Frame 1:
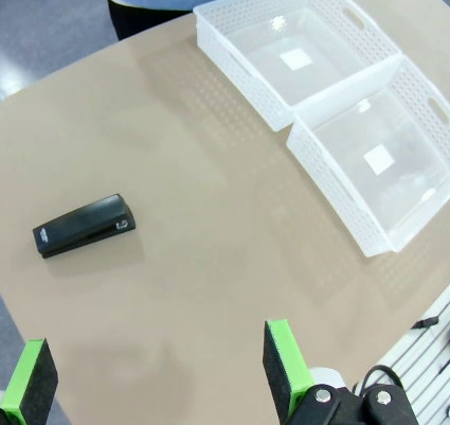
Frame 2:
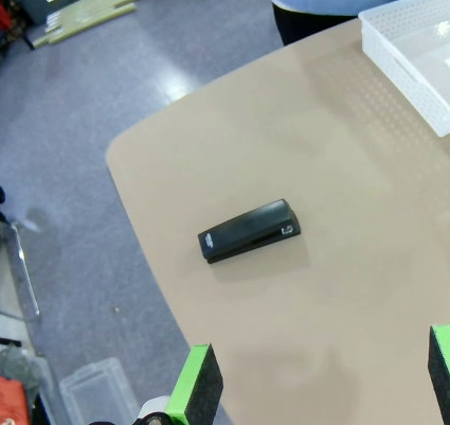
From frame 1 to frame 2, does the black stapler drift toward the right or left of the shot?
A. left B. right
B.

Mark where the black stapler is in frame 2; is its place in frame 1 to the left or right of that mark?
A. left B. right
A.

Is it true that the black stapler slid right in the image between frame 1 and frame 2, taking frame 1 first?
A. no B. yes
B.

